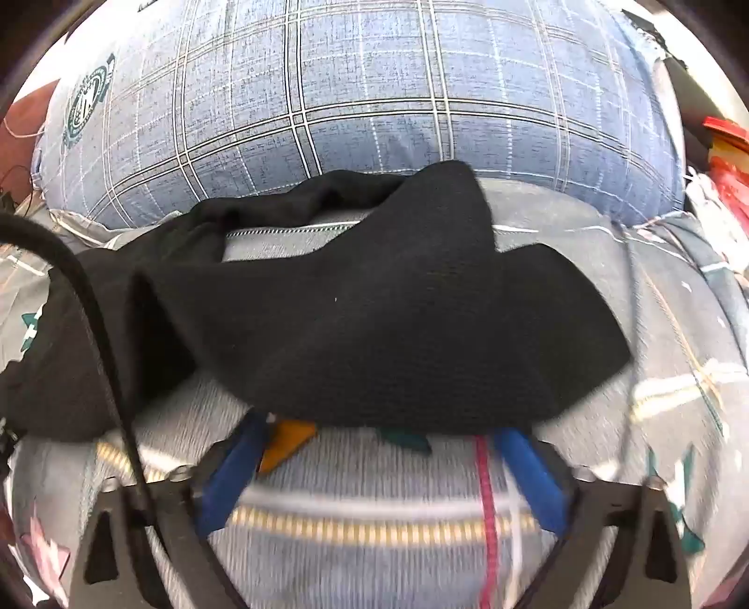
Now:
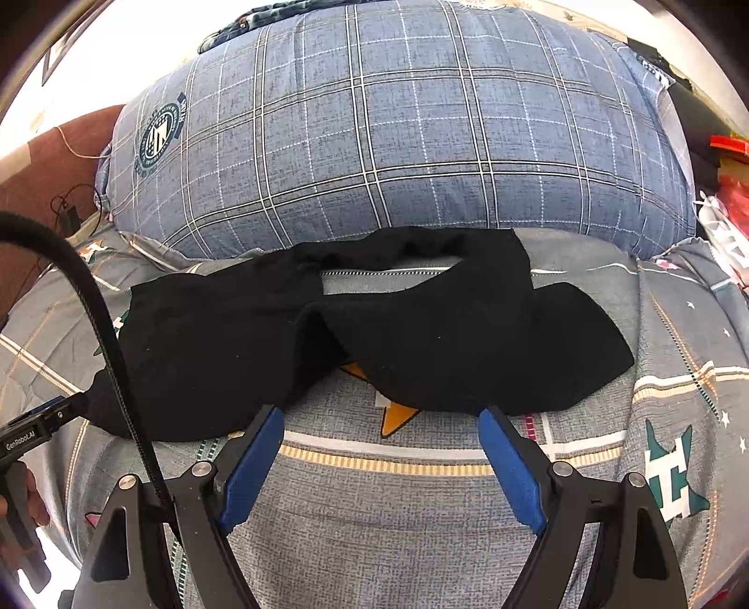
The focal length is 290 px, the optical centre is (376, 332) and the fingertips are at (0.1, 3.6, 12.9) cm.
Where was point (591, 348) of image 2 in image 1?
[577, 336]
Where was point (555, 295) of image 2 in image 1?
[529, 260]
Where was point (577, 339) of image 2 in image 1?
[558, 323]
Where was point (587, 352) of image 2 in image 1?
[571, 343]
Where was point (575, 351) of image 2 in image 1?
[554, 340]
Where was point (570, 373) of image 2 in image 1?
[547, 374]
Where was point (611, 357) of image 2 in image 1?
[602, 349]
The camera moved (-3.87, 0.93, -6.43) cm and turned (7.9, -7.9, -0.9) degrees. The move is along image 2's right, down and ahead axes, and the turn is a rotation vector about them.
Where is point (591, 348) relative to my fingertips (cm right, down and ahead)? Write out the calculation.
In image 1: (577, 336)
Lens distortion: too large to triangulate
Depth by eye ≈ 17.5 cm
Right of the camera ≈ 16.3 cm
Down from the camera ≈ 1.2 cm
Offset = (right, down, depth) - fingertips = (16.3, 1.2, 17.5) - (0.1, 3.6, 12.9) = (16.2, -2.4, 4.6) cm
Between the fingers? no
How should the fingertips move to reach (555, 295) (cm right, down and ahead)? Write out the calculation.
In image 1: (529, 260)
Lens distortion: too large to triangulate
Depth by eye ≈ 21.2 cm
Right of the camera ≈ 15.3 cm
Down from the camera ≈ -3.1 cm
Offset = (right, down, depth) - fingertips = (15.3, -3.1, 21.2) - (0.1, 3.6, 12.9) = (15.2, -6.7, 8.3) cm
Between the fingers? no
